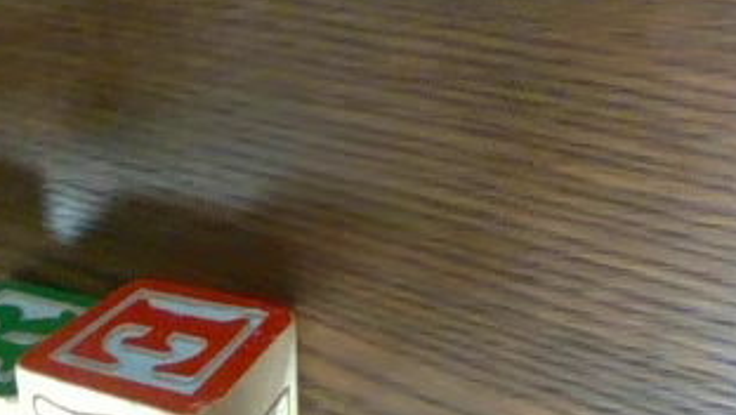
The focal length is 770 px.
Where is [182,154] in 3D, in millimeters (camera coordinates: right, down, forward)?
(-28, -8, 112)

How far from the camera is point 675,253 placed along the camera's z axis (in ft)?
0.311

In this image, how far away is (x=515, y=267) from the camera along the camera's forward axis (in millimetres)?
102

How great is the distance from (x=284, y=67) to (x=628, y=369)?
59mm

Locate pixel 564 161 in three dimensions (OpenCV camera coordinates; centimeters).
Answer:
(2.3, -0.5, 9.5)

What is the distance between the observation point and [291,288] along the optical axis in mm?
114

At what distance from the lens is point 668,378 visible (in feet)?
0.328

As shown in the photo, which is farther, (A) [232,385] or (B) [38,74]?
(B) [38,74]

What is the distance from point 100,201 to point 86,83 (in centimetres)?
1.9

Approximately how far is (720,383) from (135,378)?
71mm

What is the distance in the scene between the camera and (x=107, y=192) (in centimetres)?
11.9

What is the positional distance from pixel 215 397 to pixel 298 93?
1.62 inches

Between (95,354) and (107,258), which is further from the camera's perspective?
(107,258)

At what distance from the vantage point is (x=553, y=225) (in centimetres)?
9.8

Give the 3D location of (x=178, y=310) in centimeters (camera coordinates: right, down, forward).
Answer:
(-2.8, 1.5, 11.1)

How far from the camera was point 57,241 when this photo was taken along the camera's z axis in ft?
0.412

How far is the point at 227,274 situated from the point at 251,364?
0.021 metres

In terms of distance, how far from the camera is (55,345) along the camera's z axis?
100mm

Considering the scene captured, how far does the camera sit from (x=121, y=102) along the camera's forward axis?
0.369 ft

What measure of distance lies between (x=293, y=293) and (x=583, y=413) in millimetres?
43

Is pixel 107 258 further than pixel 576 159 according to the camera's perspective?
Yes
